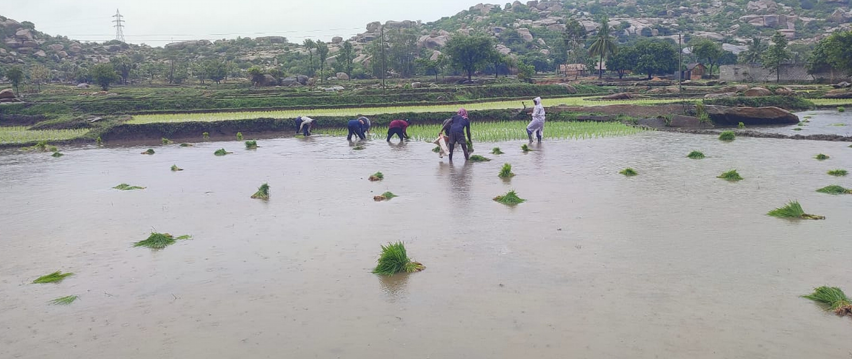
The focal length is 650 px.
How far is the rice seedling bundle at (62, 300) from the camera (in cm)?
706.6
